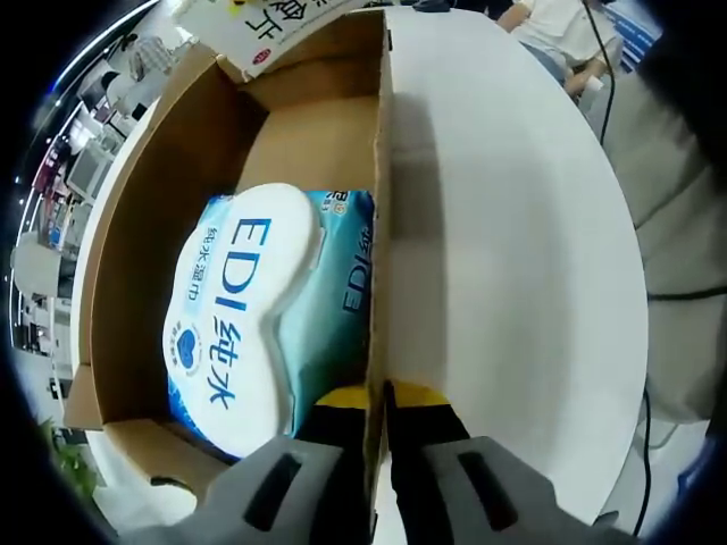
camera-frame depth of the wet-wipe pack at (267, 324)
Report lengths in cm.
about 7.4 centimeters
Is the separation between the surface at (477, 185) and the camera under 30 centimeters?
yes
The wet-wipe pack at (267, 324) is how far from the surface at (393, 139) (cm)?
about 15.6 centimeters
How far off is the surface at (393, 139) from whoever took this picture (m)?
about 0.161 meters
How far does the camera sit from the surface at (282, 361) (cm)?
about 7.3 centimeters
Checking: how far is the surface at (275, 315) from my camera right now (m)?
about 0.076 meters
